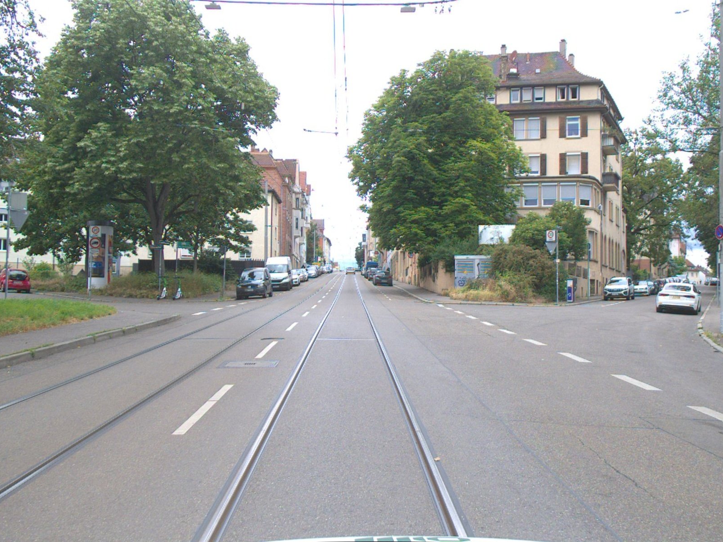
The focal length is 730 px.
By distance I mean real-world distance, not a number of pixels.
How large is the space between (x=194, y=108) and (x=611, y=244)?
4963cm

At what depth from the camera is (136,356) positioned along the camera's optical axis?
13.3 metres

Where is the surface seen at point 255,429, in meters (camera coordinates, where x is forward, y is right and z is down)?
(7.08, -1.02, 1.46)

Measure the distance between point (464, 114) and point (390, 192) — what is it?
7644mm

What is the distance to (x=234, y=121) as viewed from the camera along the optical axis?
1613 inches

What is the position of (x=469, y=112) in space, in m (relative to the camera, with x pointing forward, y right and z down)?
(52.56, 7.80, -10.92)

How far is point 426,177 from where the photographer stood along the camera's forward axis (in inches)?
2041

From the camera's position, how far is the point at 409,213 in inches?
2016

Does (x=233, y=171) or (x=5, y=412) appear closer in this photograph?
(x=5, y=412)

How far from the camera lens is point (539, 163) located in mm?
66651

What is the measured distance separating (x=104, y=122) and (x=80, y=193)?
3.94 metres

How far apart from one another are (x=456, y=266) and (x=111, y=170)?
21692 millimetres

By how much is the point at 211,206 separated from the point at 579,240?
80.5ft

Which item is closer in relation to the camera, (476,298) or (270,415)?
(270,415)

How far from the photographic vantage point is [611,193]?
236 feet

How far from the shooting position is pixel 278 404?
834 centimetres

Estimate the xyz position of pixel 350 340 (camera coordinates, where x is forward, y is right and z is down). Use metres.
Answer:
(16.19, -0.24, 1.46)

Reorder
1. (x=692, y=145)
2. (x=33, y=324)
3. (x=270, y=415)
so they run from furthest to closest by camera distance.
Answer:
1. (x=692, y=145)
2. (x=33, y=324)
3. (x=270, y=415)

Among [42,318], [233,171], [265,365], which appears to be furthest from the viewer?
[233,171]

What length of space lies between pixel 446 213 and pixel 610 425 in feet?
143

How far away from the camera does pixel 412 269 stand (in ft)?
227

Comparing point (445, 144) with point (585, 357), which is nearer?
point (585, 357)

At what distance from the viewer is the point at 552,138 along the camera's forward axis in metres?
66.4
